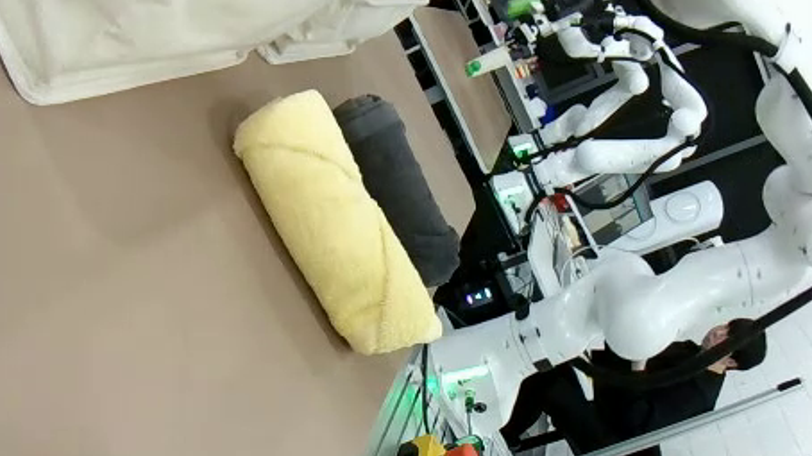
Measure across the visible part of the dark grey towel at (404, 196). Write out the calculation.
True size ≈ 20.6 cm
Edge pixels: (357, 99), (445, 281)
Size in the image = √((445 − 357)² + (281 − 99)²) = 202 px
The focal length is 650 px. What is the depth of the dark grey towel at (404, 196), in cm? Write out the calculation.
Distance = focal length × true size / size in the image = 650 × 20.6 / 202 = 66.3 cm
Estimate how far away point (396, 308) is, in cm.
49.8
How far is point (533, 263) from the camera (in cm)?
224.5
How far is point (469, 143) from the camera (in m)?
2.001
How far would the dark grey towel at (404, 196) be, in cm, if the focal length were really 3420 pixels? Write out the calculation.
Distance = focal length × true size / size in the image = 3420 × 20.6 / 202 = 348.8 cm
